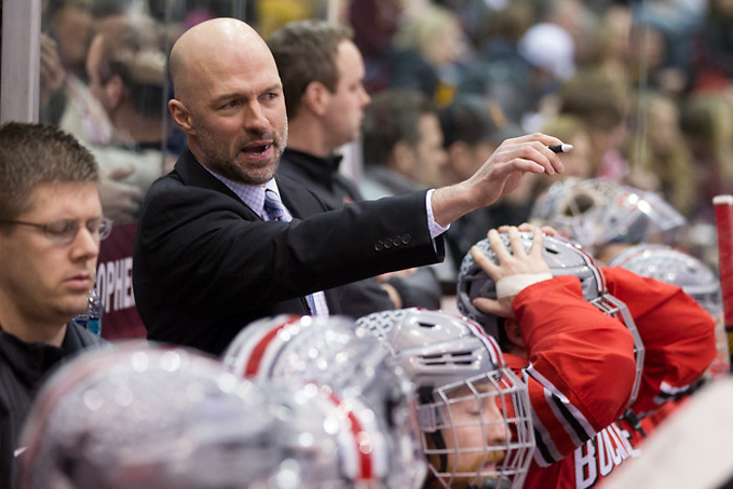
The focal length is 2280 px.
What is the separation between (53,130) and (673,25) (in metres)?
12.2

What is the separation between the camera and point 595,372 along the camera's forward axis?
4301 millimetres

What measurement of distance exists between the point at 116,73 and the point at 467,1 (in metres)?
11.0

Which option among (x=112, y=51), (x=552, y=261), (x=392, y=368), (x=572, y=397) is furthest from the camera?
(x=112, y=51)

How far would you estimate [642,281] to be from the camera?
18.6ft

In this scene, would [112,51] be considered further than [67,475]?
Yes

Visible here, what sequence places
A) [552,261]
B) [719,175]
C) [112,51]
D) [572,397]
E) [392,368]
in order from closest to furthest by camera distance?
[392,368] → [572,397] → [552,261] → [112,51] → [719,175]

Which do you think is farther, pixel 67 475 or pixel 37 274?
pixel 37 274

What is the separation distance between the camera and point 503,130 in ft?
41.2

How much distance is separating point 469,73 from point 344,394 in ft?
42.3

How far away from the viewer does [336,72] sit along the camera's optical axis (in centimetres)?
748

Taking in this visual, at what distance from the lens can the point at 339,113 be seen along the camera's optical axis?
24.5ft

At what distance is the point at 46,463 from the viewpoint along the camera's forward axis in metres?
2.47

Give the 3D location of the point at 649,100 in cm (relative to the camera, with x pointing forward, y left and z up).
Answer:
(1466, -182, 92)

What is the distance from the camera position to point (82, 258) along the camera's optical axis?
3.50m

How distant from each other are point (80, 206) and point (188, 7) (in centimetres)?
392

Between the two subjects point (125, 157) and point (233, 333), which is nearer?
point (233, 333)

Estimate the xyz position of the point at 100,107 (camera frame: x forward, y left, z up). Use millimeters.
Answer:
(6293, 734, 379)

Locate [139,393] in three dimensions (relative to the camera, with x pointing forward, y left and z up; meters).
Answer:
(2.45, 0.24, -0.16)

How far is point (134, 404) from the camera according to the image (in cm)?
243

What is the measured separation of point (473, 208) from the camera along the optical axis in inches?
163

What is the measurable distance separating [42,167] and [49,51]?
2066 millimetres

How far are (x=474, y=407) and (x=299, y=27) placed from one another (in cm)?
381
